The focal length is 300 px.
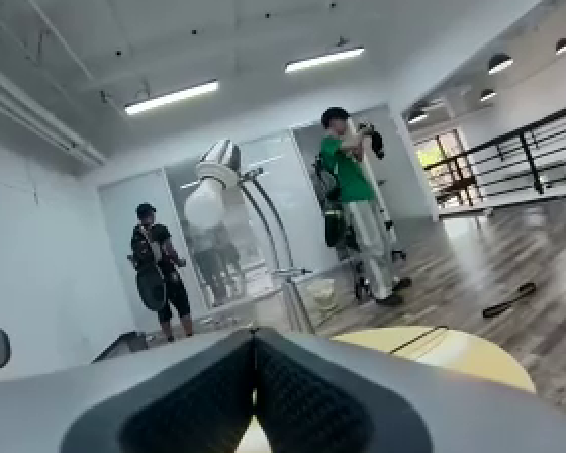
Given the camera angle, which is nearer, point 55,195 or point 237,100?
point 55,195

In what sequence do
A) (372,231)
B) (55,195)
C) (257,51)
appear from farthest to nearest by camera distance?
(257,51) > (55,195) > (372,231)

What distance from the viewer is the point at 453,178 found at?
521.3 cm

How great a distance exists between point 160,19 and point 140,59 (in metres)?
0.71

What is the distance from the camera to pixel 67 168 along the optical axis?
13.088ft

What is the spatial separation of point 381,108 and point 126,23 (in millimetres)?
4429

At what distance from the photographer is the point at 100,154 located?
4.01 meters

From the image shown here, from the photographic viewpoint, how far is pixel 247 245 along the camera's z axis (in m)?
4.89

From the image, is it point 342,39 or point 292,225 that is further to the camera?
point 292,225

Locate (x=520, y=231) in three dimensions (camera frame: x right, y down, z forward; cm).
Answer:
(258.1, 12.5, 294.8)

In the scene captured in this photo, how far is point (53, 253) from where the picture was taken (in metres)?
3.07

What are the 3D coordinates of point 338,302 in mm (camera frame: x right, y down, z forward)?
(595, 813, 3269)

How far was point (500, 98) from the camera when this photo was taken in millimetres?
5022

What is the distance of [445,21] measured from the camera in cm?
344.8

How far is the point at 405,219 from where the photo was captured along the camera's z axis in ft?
17.29

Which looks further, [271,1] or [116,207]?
[116,207]

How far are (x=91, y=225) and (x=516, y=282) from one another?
5226 mm

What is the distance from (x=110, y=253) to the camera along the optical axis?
4478 mm

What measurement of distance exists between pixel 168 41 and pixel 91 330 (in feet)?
13.20

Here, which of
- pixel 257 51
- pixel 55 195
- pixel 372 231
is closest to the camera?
pixel 372 231

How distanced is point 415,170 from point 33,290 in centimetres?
585.9

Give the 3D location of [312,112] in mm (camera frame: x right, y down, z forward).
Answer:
(534, -1967, 5045)

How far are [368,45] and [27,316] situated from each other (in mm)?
6488
